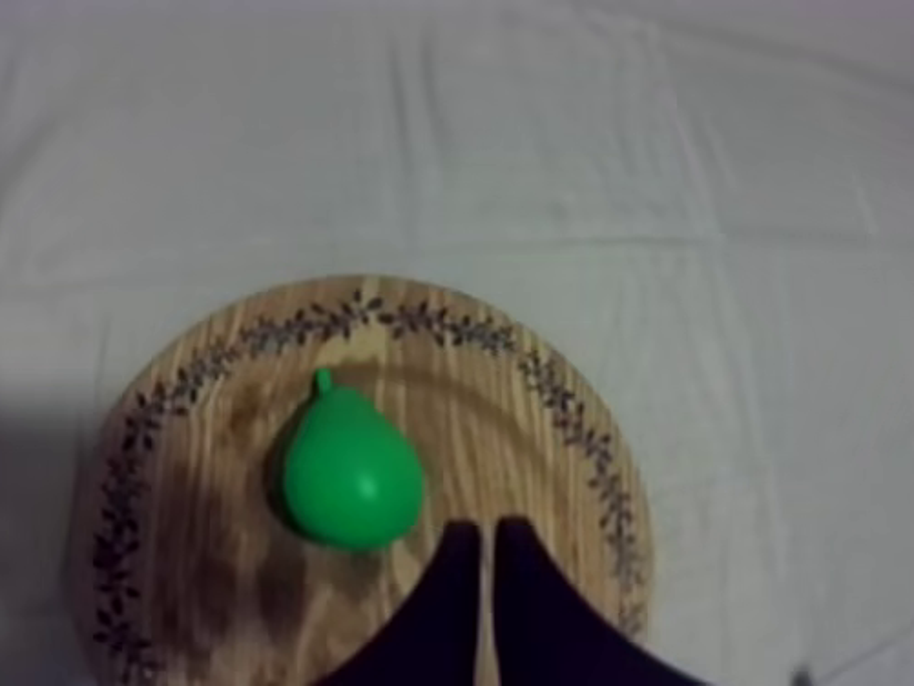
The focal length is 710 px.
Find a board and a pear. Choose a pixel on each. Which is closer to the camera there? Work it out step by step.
Board: at (489, 393), depth ≈ 40.4 cm
Pear: at (347, 477), depth ≈ 32.8 cm
Compare the depths: 32.8 < 40.4
Closer: pear
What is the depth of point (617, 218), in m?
0.48
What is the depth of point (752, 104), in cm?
57.2
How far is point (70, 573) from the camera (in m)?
0.31
